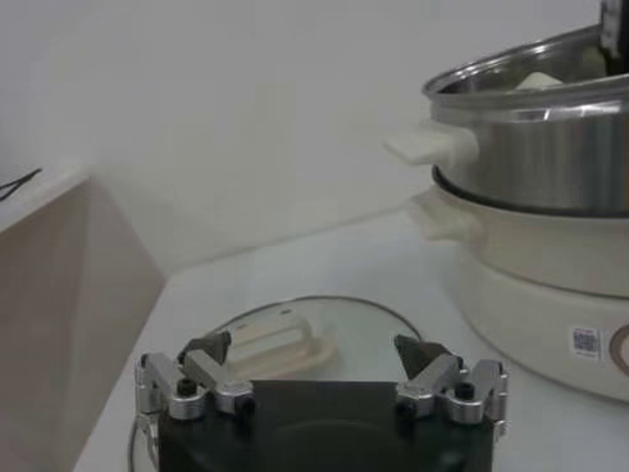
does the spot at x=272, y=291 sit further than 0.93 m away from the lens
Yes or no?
No.

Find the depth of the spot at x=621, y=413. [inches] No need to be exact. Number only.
11

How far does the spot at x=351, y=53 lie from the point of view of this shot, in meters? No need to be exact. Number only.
0.59

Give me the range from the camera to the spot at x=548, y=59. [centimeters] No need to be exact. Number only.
42

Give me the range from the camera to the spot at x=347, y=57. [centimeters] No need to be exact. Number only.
60

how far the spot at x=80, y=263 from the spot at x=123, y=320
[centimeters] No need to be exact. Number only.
13

